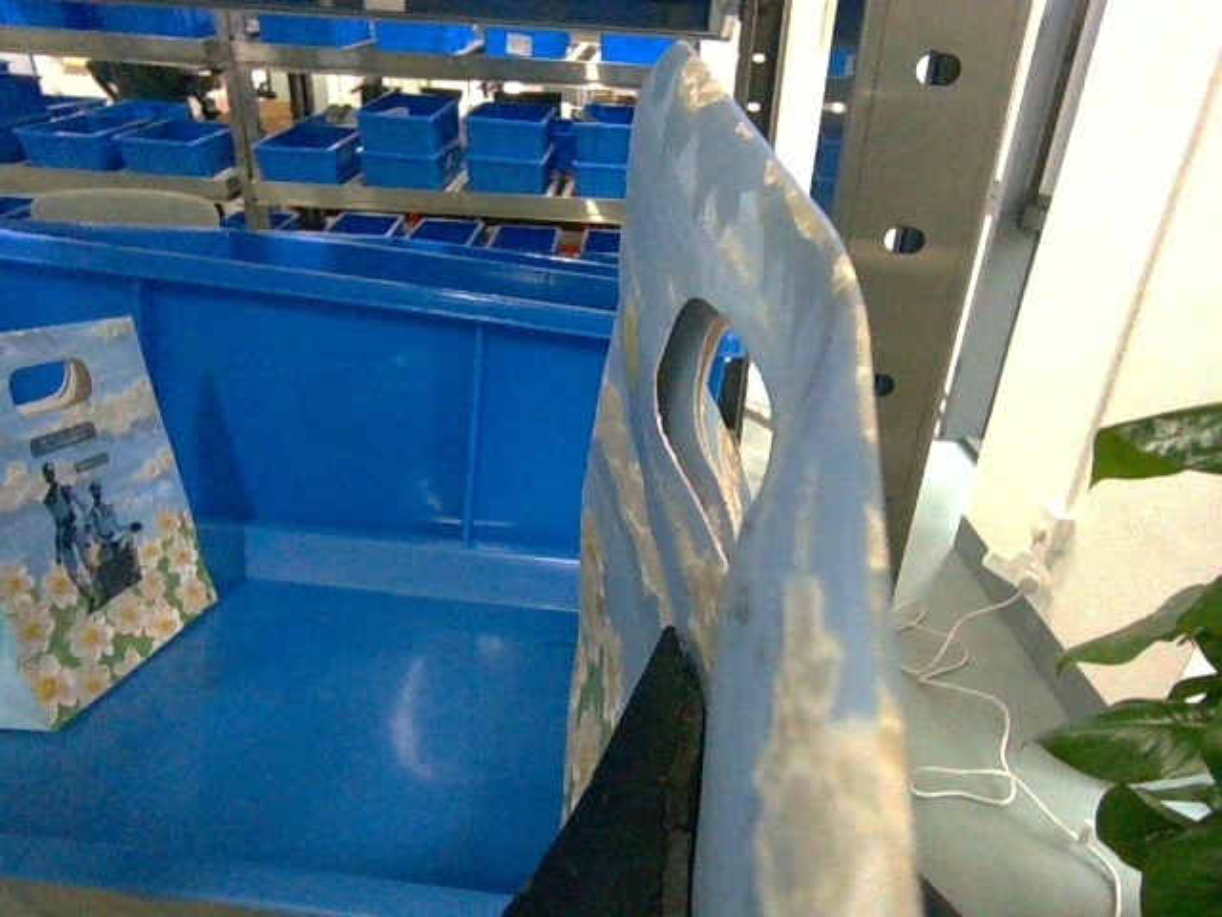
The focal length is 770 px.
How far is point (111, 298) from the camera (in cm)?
40.6
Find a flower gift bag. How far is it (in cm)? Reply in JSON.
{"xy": [104, 574], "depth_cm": 34.6}
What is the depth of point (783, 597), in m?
0.067
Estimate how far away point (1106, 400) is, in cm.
126.3
